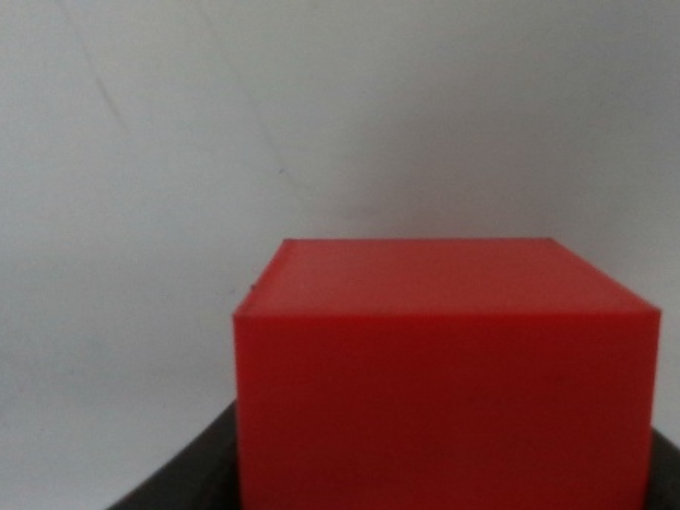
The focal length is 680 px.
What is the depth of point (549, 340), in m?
0.087
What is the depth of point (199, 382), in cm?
14.9
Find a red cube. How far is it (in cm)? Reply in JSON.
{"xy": [444, 358], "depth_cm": 8.7}
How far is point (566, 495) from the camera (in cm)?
9.1
